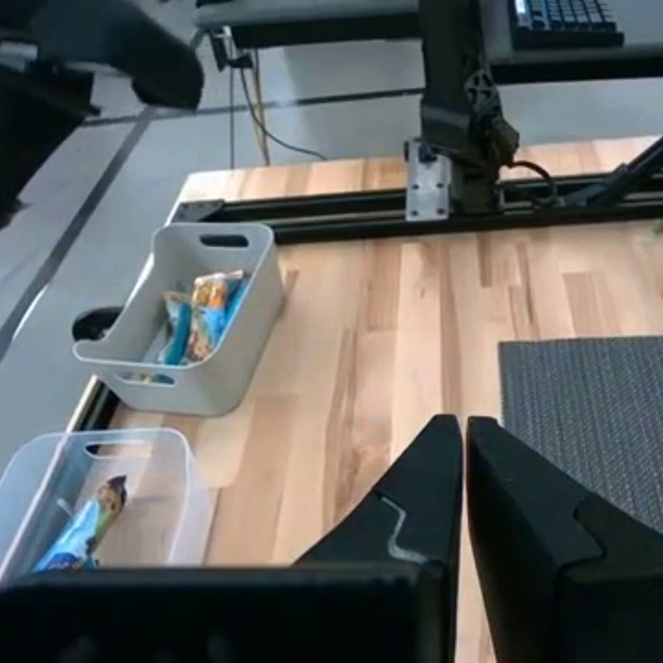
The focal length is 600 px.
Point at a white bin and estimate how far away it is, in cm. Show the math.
Pixel: (199, 249)
Edge pixels: (133, 406), (263, 226)
Size in the image = √((263 - 133)² + (406 - 226)²) = 222 px
Physical size ≈ 22.0 cm
Depth = focal length × physical size / size in the image = 600 × 22.0 / 222 = 59.5 cm
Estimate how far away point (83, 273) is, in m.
2.123
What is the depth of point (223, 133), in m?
2.718
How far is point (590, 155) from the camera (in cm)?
76.4
